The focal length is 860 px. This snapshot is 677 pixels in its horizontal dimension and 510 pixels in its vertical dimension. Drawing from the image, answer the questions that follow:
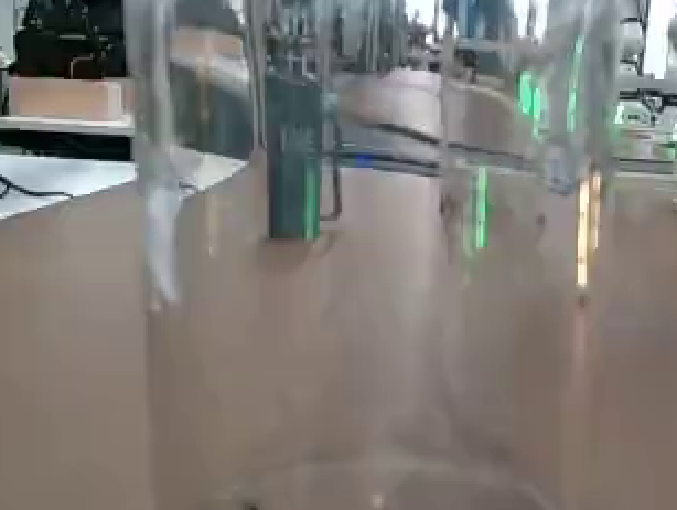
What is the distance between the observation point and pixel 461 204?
0.089 meters

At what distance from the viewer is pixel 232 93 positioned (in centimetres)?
8.9

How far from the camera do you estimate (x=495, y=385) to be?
3.71 inches

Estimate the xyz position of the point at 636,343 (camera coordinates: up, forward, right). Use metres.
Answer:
(-0.052, 0.484, 0.174)

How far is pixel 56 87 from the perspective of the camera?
89.62 inches

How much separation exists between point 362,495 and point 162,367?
0.027m

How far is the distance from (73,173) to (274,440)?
113.3 centimetres

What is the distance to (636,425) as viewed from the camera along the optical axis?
1.191ft

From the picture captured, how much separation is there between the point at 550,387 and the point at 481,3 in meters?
0.043

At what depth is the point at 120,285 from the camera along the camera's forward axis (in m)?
0.580

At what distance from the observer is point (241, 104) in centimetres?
8.9

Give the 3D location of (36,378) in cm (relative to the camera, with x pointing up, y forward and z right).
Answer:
(-5.7, 40.7, -13.6)

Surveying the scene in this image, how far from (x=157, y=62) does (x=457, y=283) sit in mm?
38

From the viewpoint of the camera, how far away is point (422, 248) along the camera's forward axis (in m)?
0.090

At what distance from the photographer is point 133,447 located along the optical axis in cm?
33.5

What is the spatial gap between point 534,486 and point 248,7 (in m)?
0.062

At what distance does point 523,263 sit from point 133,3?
0.160ft

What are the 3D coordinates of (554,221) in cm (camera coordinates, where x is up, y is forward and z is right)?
(0.4, 9.2, 2.4)
